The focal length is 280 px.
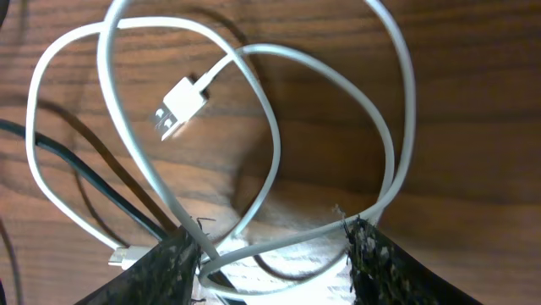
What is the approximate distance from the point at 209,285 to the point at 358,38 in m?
0.121

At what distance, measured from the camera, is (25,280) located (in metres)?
0.151

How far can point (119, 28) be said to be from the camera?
12.7 cm

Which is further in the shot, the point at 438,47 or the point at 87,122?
the point at 87,122

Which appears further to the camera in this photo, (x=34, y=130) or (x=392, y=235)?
(x=34, y=130)

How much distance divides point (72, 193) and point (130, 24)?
90 mm

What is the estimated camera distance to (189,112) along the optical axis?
121mm

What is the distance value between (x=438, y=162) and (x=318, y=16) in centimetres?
7.3

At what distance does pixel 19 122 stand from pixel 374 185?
0.179 m

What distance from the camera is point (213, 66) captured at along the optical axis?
0.119 meters

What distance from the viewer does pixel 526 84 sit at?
9.5 centimetres

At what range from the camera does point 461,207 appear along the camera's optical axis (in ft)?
0.336

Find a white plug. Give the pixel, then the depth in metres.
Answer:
(183,107), 0.121 metres

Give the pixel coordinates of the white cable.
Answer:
[275, 145]

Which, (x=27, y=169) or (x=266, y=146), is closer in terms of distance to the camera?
(x=266, y=146)

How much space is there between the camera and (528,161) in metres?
0.097

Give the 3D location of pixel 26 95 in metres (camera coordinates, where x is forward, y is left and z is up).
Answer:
(0.142, 0.126, 0.029)

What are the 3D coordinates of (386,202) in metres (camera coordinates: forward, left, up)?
(0.107, -0.046, -0.020)

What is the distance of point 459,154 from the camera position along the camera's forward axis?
0.101 metres
